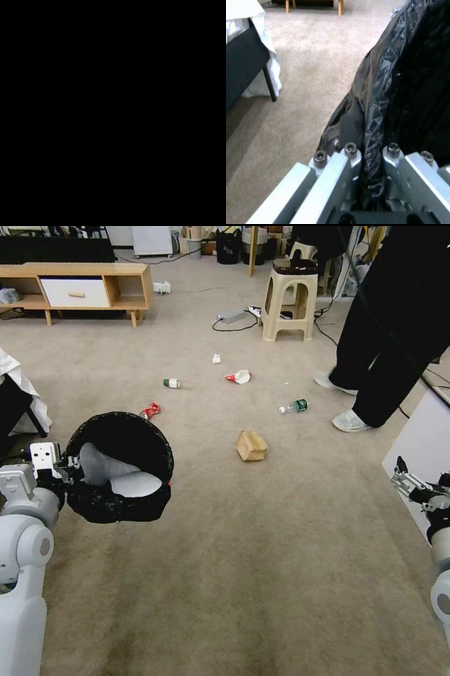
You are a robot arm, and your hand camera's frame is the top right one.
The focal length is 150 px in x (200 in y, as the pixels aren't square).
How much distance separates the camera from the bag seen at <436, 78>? 17.2 cm
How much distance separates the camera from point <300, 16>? 191.5 cm
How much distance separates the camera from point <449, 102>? 17.6 cm
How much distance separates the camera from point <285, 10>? 209.9 cm
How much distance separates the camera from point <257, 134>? 77.4 cm
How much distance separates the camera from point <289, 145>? 72.4 cm
